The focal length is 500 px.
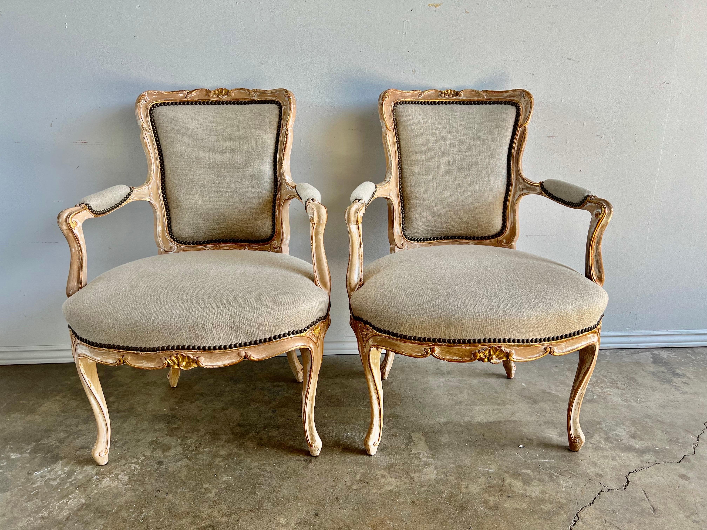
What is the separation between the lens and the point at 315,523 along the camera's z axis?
1.25m

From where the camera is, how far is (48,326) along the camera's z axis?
208 centimetres

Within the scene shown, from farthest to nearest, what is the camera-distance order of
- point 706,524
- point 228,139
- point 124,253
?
point 124,253, point 228,139, point 706,524

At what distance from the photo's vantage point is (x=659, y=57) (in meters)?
1.87

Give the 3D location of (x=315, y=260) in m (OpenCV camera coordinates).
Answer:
(-0.11, -0.01, 1.41)

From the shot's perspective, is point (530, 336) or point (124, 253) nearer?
point (530, 336)

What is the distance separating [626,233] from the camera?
2059mm

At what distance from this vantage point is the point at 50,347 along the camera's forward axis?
2088 millimetres

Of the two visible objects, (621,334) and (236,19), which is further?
(621,334)

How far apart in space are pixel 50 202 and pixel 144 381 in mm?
780

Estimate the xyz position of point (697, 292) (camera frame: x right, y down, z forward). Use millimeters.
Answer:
(1457, 119, 2139)

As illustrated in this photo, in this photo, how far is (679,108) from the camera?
1.92 m

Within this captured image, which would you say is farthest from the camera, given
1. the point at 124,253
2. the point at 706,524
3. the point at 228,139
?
the point at 124,253

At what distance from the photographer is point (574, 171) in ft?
6.50

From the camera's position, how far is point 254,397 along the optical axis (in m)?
1.82

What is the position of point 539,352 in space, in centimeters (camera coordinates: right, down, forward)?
(47, 22, 129)

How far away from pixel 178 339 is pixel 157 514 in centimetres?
45

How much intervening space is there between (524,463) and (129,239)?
1.63 metres

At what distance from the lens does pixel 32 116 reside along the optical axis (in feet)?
6.08

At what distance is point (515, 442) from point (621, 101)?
132 centimetres

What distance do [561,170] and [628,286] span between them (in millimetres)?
593

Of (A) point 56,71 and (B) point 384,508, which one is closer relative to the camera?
(B) point 384,508

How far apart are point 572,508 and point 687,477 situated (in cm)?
38
